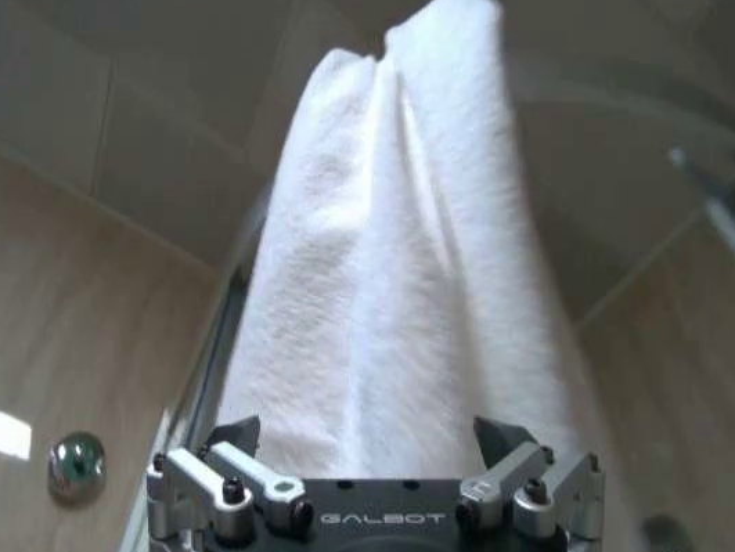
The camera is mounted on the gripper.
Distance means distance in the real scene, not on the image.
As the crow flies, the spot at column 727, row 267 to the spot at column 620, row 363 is 246 mm.
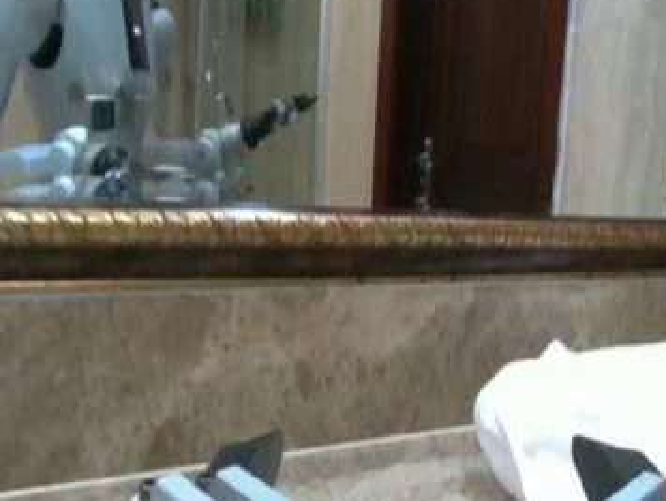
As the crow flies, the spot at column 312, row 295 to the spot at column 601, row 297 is 342 mm.
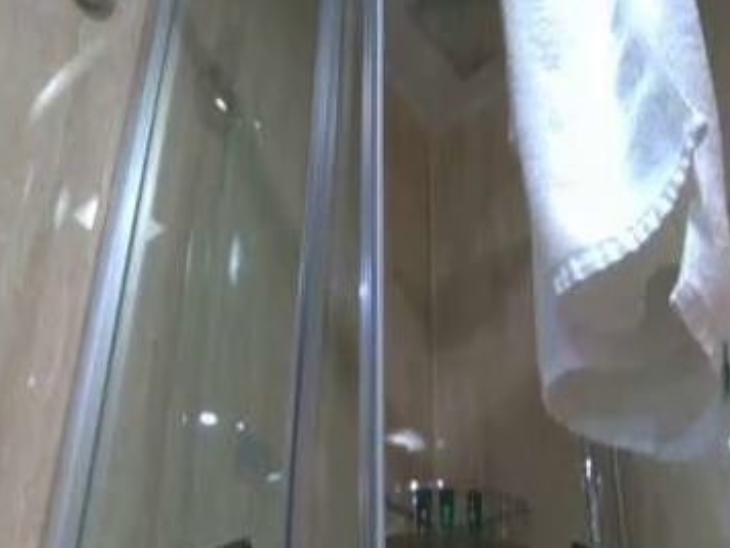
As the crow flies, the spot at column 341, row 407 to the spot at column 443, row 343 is 1027 mm.
